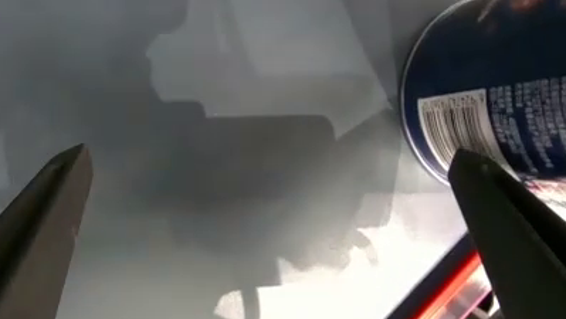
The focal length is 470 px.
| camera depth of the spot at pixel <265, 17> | 0.15 meters |
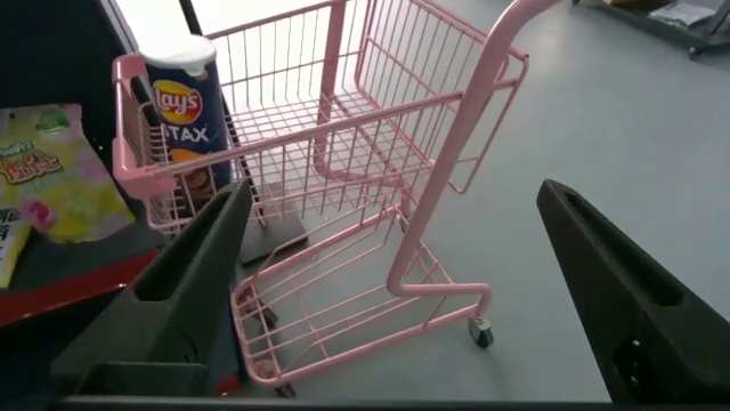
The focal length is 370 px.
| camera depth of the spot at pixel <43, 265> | 0.56 meters |
